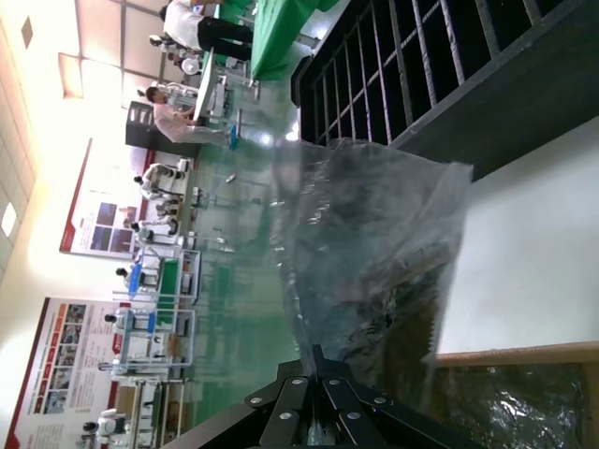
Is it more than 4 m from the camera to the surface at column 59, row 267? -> yes
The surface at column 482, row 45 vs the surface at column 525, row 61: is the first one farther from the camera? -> yes
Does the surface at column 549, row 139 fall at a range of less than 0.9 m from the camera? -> yes
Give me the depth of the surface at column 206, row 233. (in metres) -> 6.928 m from the camera.
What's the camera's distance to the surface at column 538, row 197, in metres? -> It's 0.403 m away.
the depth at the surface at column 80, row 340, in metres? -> 6.454 m or so.
